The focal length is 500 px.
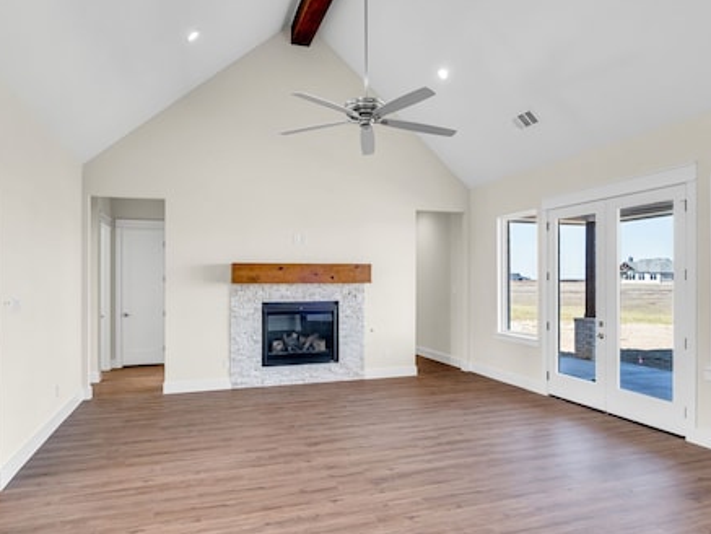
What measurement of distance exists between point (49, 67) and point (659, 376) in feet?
19.9

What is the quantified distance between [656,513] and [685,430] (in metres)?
1.89

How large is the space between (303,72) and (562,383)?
17.3 ft

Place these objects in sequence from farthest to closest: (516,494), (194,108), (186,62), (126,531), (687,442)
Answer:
(194,108) → (186,62) → (687,442) → (516,494) → (126,531)

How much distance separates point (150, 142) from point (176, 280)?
1.77m

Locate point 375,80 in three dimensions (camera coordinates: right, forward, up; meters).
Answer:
(0.27, 7.09, 2.59)

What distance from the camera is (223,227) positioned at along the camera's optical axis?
656 cm

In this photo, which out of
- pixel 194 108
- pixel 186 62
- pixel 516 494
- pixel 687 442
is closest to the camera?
pixel 516 494

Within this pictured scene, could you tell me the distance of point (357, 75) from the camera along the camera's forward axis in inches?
284

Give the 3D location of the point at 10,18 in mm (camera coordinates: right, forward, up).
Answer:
(-2003, 2913, 1434)

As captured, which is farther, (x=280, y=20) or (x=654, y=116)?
(x=280, y=20)

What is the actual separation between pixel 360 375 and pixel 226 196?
10.2 feet

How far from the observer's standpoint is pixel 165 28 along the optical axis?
440cm

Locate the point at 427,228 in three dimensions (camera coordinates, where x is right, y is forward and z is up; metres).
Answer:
(1.30, 9.14, 0.68)

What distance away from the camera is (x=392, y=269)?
24.1 ft

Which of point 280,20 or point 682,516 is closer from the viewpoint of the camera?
point 682,516

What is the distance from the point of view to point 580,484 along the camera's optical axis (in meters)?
3.48

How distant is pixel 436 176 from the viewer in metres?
7.61

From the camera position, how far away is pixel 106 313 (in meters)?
7.62

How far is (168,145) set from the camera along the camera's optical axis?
635 centimetres

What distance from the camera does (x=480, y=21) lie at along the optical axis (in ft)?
16.8

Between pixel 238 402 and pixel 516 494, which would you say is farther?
pixel 238 402

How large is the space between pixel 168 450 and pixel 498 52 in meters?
4.99
